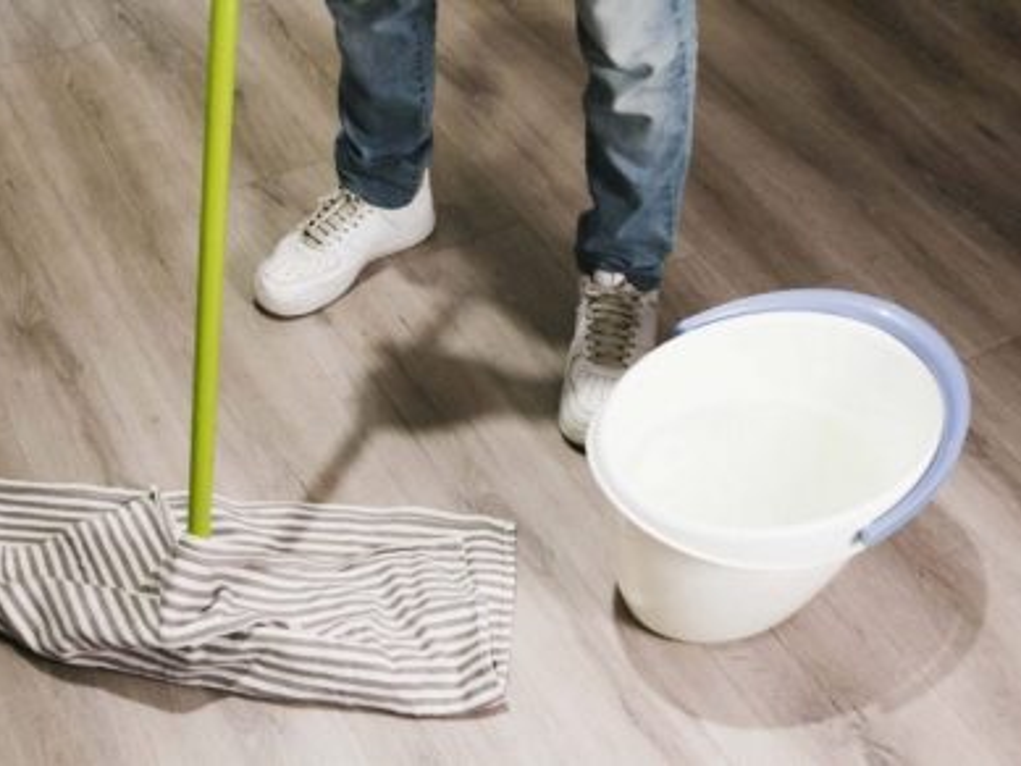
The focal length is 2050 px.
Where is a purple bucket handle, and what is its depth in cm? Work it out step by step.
Position in the image: (909, 339)
Edges: (796, 289), (954, 465)
Span in pixels = √((954 − 796)² + (465 − 289)²) = 237 px
Actual span ≈ 22.1 cm
Depth = focal length × actual span / span in pixels = 2050 × 22.1 / 237 = 191.2 cm
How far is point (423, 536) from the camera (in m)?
2.108
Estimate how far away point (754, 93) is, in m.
2.691
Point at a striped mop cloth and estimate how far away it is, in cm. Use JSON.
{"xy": [237, 594], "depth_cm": 200.8}
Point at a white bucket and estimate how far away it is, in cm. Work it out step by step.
Position in the image: (759, 463)
Edges: (620, 588), (898, 339)
Span in pixels = √((898 − 620)² + (588 − 339)²) = 373 px
Actual span ≈ 36.5 cm
Depth = focal length × actual span / span in pixels = 2050 × 36.5 / 373 = 200.6 cm
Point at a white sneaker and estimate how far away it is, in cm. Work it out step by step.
Position in the image: (337, 250)
Edges: (255, 297), (429, 195)
Span in pixels = √((429 − 255)² + (297 − 195)²) = 202 px
Actual span ≈ 23.2 cm
Depth = focal length × actual span / span in pixels = 2050 × 23.2 / 202 = 235.4 cm
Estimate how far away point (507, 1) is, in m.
2.877
